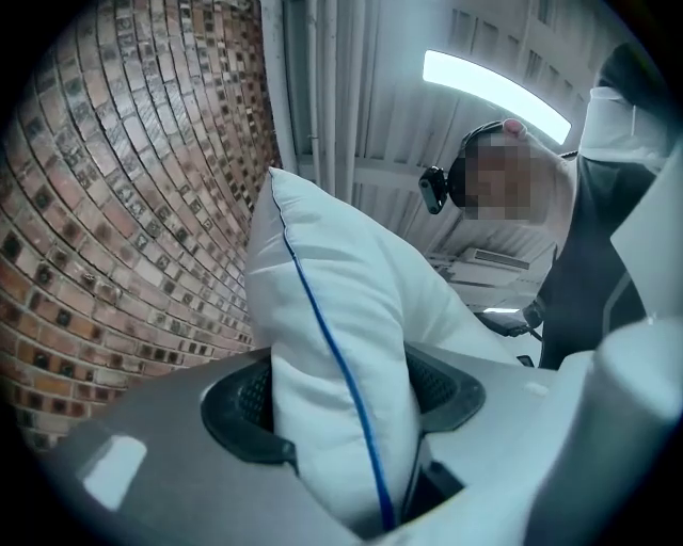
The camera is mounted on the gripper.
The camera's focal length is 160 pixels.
Input: Compared with the surface at (365, 125), is the surface at (257, 153) closer to the camera? Write 1 for yes and 0 for no.
Output: 1
Input: Compared with the surface at (381, 160), is the surface at (390, 132) closer to the camera? Write 1 for yes and 0 for no.
Output: 1
Input: Compared with the surface at (236, 134), is the surface at (418, 161) closer to the camera? Write 1 for yes and 0 for no.
Output: 0
Input: How far is the surface at (233, 332) from me, looking through this camera?
Output: 0.797 m
